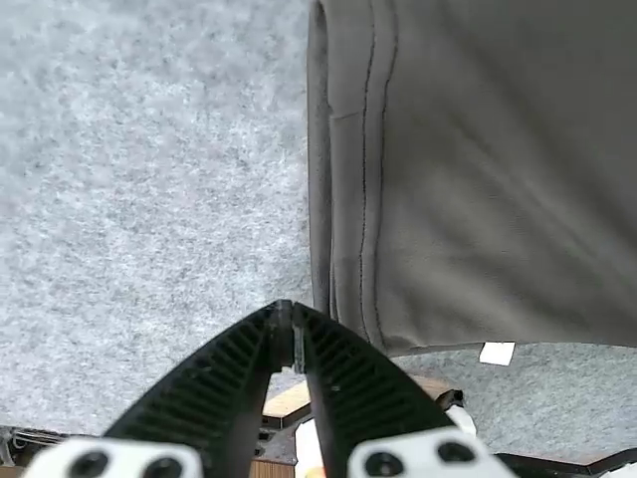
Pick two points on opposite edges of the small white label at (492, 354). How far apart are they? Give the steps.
True span ≈ 1.7 cm
Opposite edges: (480, 354), (512, 354)
Span in pixels = 512 − 480 = 32 px
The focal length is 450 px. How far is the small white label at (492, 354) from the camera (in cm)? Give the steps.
Depth = focal length × true span ÷ span in pixels = 450 × 1.7 ÷ 32 = 23.9 cm
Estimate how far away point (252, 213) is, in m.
0.173
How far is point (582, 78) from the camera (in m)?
0.150
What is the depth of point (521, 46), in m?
0.143
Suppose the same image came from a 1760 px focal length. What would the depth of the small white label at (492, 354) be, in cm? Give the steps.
Depth = focal length × true span ÷ span in pixels = 1760 × 1.7 ÷ 32 = 93.5 cm
